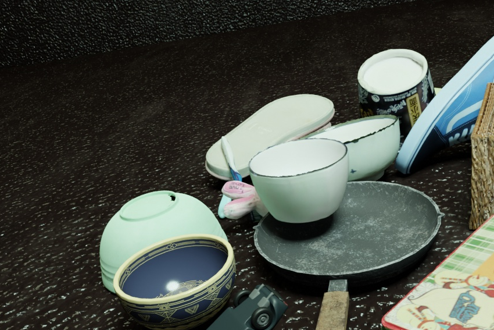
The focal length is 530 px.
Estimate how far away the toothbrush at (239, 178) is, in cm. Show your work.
Edge pixels: (220, 139), (257, 221)
Real span parallel to the image plane: about 12.6 cm
Span in pixels = sqrt((257 - 220)^2 + (221 - 139)^2) = 90 px
Depth = focal length * real span / span in pixels = 530 * 12.6 / 90 = 74.2 cm
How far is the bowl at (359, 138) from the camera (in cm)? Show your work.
Edge pixels: (305, 137), (400, 137)
Real span parallel to the image plane: about 12.9 cm
Span in pixels = 400 - 305 = 95 px
Depth = focal length * real span / span in pixels = 530 * 12.9 / 95 = 72.0 cm
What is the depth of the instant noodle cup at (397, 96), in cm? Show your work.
Edge pixels: (402, 48), (402, 140)
Real span parallel to the image plane: about 14.1 cm
Span in pixels = 140 - 48 = 92 px
Depth = focal length * real span / span in pixels = 530 * 14.1 / 92 = 81.2 cm
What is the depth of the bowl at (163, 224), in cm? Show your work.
Edge pixels: (101, 279), (219, 223)
Real span parallel to the image plane: about 15.1 cm
Span in pixels = sqrt((219 - 101)^2 + (279 - 223)^2) = 131 px
Depth = focal length * real span / span in pixels = 530 * 15.1 / 131 = 61.1 cm
